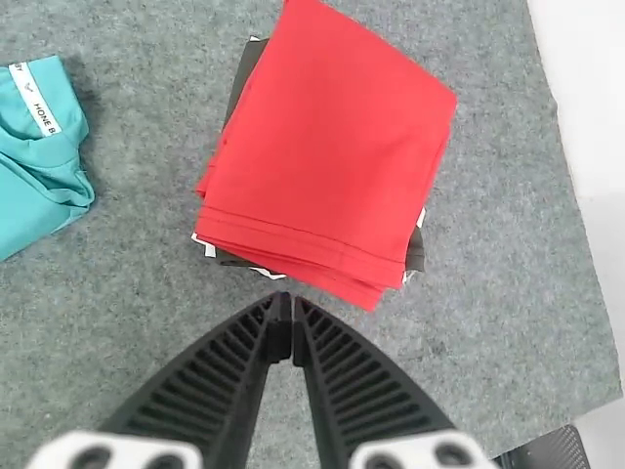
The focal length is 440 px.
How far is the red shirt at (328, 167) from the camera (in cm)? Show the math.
Real size ≈ 17.5 cm
Opposite edges: (293, 278), (372, 32)
Size in the image = √((372 - 293)² + (278 - 32)²) = 258 px
Depth = focal length · real size / size in the image = 440 · 17.5 / 258 = 29.8 cm
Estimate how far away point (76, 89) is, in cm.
29.5
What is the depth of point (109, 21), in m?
0.307
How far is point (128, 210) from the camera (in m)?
0.298
